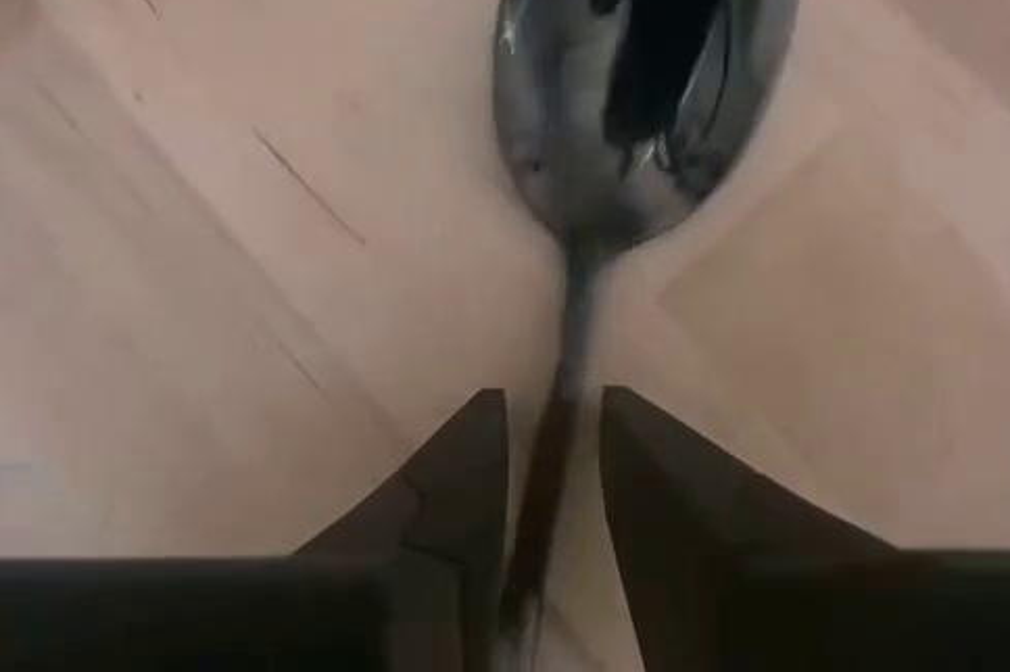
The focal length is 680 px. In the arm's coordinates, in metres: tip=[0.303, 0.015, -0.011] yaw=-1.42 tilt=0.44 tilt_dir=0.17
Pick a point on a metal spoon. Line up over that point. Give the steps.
Metal spoon: at (643, 65)
Where the gripper would land: (560, 413)
Gap right in the picture: about 0.011 m
Gap up in the picture: about 0.053 m
Picture right, in the arm's axes = (cos(yaw), sin(yaw)) = (cos(-1.42), sin(-1.42)) = (0.150, -0.989)
Picture up, in the arm's axes = (-sin(yaw), cos(yaw)) = (0.989, 0.150)
Move = gap right * picture right + gap up * picture up = 0.011 * (0.150, -0.989) + 0.053 * (0.989, 0.150) = (0.054, -0.003) m
Goal = tip + move = (0.303, 0.015) + (0.054, -0.003) = (0.357, 0.012) m
Length of the move = sqrt(0.054^2 + (-0.003)^2) = 0.054 m
Lined up before the move (within 0.02 m)? 0.054 >= 0.02, so no
